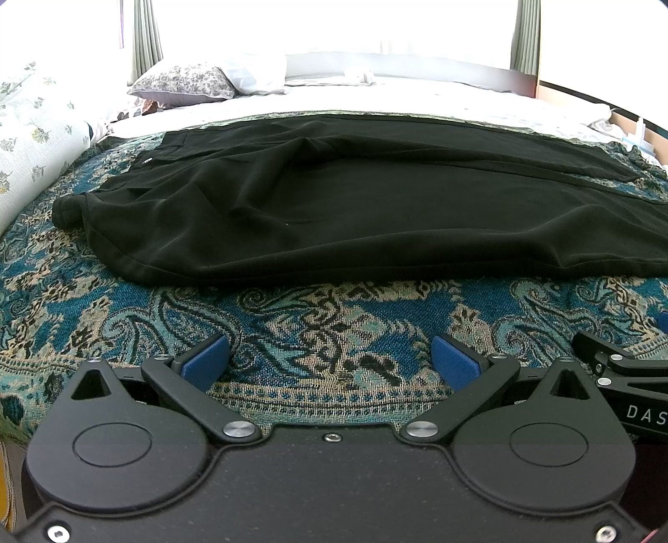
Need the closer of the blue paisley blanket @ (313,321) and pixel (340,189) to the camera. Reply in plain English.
the blue paisley blanket @ (313,321)
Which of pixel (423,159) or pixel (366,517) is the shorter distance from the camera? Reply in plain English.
pixel (366,517)
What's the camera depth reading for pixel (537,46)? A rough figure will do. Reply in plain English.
Around 1164 mm.
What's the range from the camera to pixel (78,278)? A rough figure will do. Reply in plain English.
Estimated at 188 mm.
